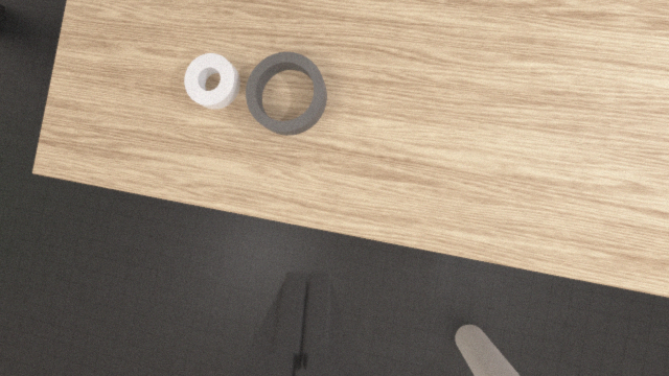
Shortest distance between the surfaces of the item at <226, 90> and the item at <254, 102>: 20 millimetres
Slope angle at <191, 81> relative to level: 0 deg
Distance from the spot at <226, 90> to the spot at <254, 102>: 46 millimetres
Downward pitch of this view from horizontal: 83 deg
